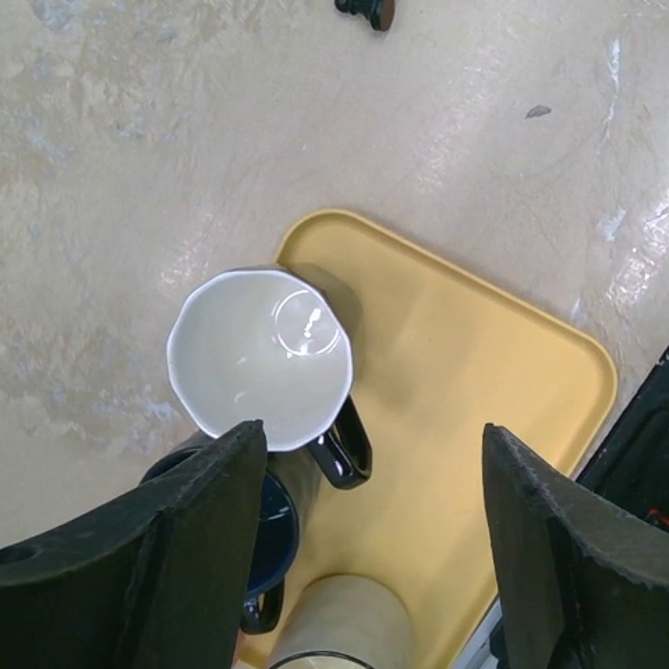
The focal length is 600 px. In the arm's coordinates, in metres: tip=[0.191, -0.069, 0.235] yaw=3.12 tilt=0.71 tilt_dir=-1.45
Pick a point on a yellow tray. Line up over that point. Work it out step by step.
Yellow tray: pixel (471, 361)
Going straight down, the gripper lands at: (431, 327)
Error right in the picture ≈ 0.025 m
Error up in the picture ≈ -0.021 m
Picture right, in the arm's axes = (cos(yaw), sin(yaw)) = (cos(3.12), sin(3.12)) = (-1.000, 0.022)
Picture up, in the arm's axes = (-sin(yaw), cos(yaw)) = (-0.022, -1.000)
Move = error right × picture right + error up × picture up = 0.025 × (-1.000, 0.022) + (-0.021) × (-0.022, -1.000) = (-0.025, 0.022) m
New position = tip + move = (0.191, -0.069) + (-0.025, 0.022) = (0.166, -0.047) m
Distance to move = √((-0.025)² + 0.022²) = 0.033 m
Lined up to begin with (within 0.02 m)? 0.033 ≥ 0.02, so no
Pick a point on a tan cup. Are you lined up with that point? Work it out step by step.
Tan cup: pixel (349, 626)
Going straight down, the gripper lands at: (431, 327)
Error right in the picture ≈ -0.041 m
Error up in the picture ≈ -0.165 m
Picture right, in the arm's axes = (cos(yaw), sin(yaw)) = (cos(3.12), sin(3.12)) = (-1.000, 0.022)
Picture up, in the arm's axes = (-sin(yaw), cos(yaw)) = (-0.022, -1.000)
Move = error right × picture right + error up × picture up = -0.041 × (-1.000, 0.022) + (-0.165) × (-0.022, -1.000) = (0.045, 0.164) m
New position = tip + move = (0.191, -0.069) + (0.045, 0.164) = (0.236, 0.095) m
Distance to move = √(0.045² + 0.164²) = 0.170 m
Lined up (within 0.02 m)? 0.170 ≥ 0.02, so no
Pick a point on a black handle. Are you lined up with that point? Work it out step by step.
Black handle: pixel (340, 449)
Going straight down, the gripper lands at: (431, 327)
Error right in the picture ≈ -0.036 m
Error up in the picture ≈ -0.047 m
Picture right, in the arm's axes = (cos(yaw), sin(yaw)) = (cos(3.12), sin(3.12)) = (-1.000, 0.022)
Picture up, in the arm's axes = (-sin(yaw), cos(yaw)) = (-0.022, -1.000)
Move = error right × picture right + error up × picture up = -0.036 × (-1.000, 0.022) + (-0.047) × (-0.022, -1.000) = (0.037, 0.046) m
New position = tip + move = (0.191, -0.069) + (0.037, 0.046) = (0.228, -0.023) m
Distance to move = √(0.037² + 0.046²) = 0.059 m
Lined up (within 0.02 m)? 0.059 ≥ 0.02, so no
